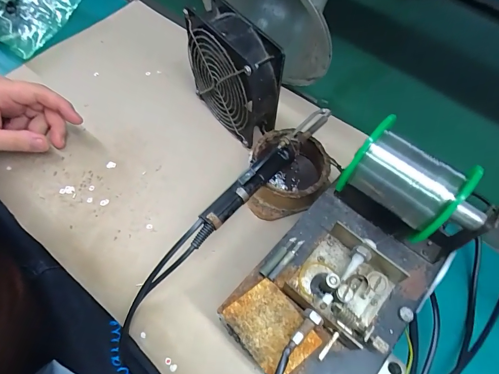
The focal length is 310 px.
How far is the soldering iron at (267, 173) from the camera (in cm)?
30.4
